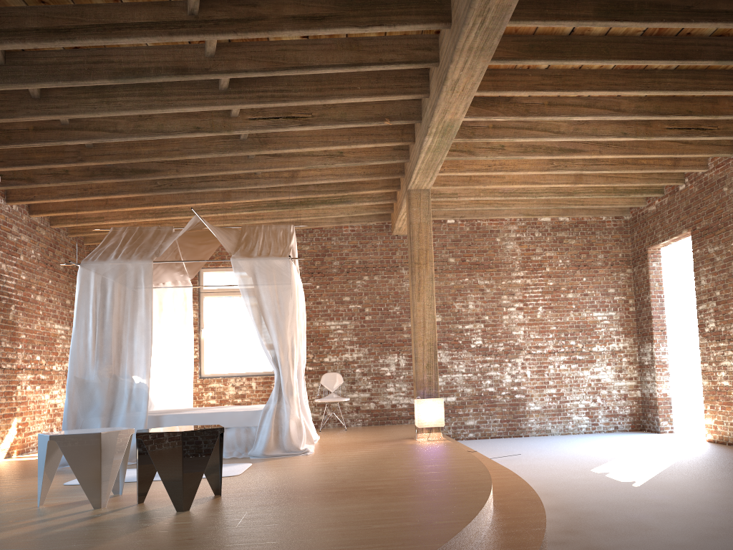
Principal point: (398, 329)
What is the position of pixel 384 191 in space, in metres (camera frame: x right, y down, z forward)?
(-0.19, -1.92, 8.80)

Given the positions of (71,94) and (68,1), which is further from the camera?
(71,94)

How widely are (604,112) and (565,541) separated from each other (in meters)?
4.62

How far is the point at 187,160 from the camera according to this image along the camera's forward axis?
24.2ft

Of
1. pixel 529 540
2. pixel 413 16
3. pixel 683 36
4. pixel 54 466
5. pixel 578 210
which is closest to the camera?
pixel 529 540

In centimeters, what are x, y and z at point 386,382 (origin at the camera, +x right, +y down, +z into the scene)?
(-18, 86, 1035)

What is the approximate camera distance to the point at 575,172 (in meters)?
8.44

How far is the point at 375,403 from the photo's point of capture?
33.8 ft

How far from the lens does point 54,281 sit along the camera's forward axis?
29.5 feet

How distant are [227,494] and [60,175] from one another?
4.86 metres

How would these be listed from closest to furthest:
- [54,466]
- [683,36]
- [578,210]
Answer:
[54,466], [683,36], [578,210]

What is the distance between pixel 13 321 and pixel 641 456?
7879 millimetres

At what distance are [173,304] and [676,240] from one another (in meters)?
7.47

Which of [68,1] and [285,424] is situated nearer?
[68,1]

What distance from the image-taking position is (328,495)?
4.18 metres

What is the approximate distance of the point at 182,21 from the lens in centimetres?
452

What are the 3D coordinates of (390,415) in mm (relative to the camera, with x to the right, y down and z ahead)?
(-116, 1406, 10318)

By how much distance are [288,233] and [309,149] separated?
3.59 feet

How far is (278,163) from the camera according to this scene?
7462mm

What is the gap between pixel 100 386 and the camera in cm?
650

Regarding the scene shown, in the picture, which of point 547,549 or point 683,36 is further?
point 683,36

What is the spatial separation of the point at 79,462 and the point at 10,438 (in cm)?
447

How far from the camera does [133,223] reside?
957 cm
